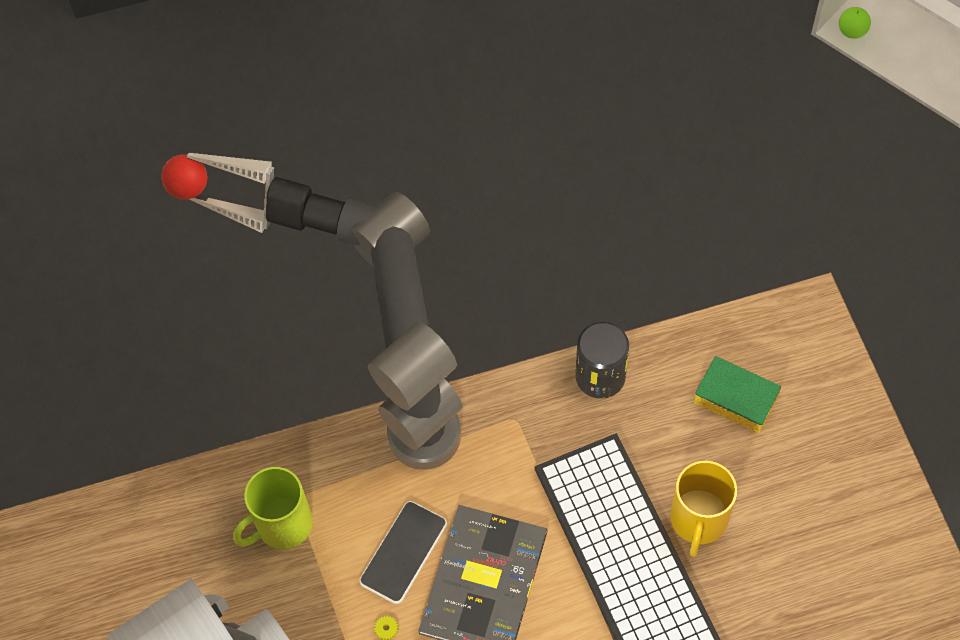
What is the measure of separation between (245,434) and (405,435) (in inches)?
38.08

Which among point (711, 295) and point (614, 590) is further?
point (711, 295)

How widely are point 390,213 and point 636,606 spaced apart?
65.2cm

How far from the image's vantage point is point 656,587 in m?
2.224

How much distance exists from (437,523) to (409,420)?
16.9 cm

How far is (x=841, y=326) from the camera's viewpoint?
2.418 metres

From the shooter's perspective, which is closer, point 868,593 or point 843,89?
point 868,593

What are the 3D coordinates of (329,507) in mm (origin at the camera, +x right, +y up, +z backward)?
(-215, -268, -2310)

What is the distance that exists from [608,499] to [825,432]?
1.101 feet

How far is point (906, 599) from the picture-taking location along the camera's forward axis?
222.5 cm

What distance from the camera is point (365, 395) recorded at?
10.409ft

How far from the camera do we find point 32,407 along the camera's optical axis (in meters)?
3.182

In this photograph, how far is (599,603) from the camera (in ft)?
7.286

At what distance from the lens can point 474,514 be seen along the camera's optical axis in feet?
7.488

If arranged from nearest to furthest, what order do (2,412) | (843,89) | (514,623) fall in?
(514,623)
(2,412)
(843,89)

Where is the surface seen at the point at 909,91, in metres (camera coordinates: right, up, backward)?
(0.915, 0.487, -3.449)

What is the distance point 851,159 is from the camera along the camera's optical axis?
11.115ft
